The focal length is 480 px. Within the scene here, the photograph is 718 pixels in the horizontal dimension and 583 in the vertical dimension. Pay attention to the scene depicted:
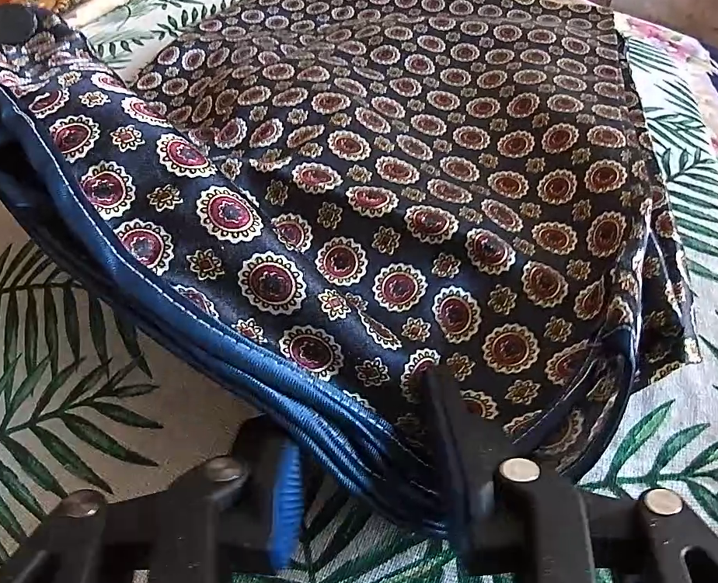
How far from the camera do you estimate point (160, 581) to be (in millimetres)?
56

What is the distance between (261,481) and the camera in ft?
0.272

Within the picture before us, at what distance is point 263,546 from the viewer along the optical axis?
0.069 m

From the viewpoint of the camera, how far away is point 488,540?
0.069 meters

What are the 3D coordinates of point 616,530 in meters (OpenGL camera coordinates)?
(0.043, -0.041, -0.068)

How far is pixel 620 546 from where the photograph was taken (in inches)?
2.62

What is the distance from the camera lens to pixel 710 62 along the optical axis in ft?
3.210

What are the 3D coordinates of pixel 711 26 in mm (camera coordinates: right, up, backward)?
(1407, 1036, -1366)

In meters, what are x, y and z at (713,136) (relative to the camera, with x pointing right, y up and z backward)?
(0.712, 0.302, -0.762)

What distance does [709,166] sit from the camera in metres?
0.200

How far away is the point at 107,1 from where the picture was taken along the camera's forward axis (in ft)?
1.376

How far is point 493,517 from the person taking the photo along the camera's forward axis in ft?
0.241
